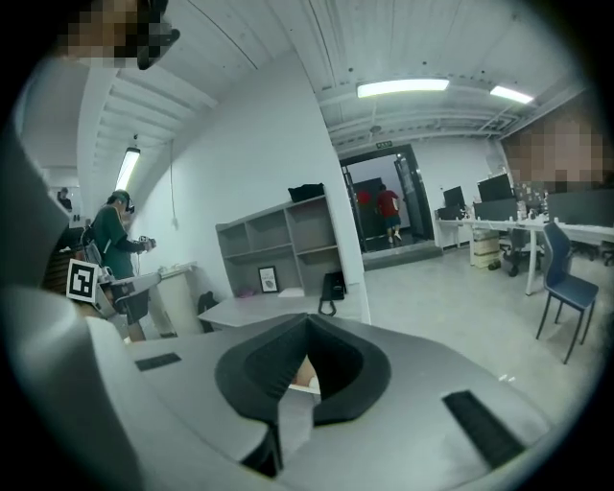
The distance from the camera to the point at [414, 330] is 108 centimetres.
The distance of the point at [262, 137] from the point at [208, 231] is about 97 centimetres.
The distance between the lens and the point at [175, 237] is 147 centimetres.
